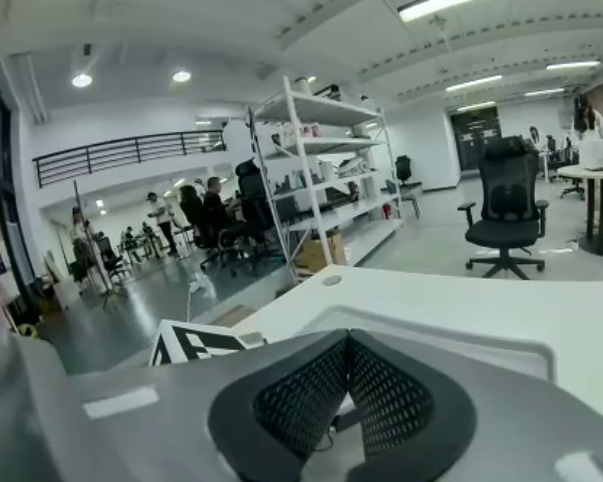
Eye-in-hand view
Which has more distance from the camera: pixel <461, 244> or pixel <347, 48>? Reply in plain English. Pixel <347, 48> sits farther back.
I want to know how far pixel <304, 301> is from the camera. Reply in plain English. Around 1.6 feet.
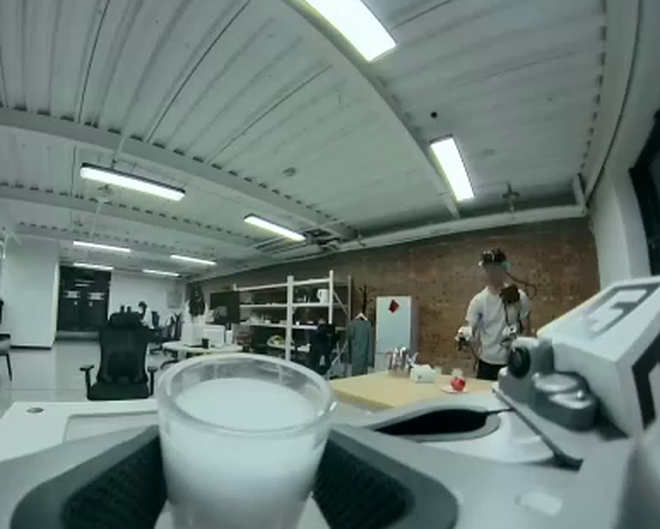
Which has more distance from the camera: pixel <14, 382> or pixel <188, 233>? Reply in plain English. Pixel <188, 233> sits farther back.
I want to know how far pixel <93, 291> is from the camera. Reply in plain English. Around 12.5 feet.
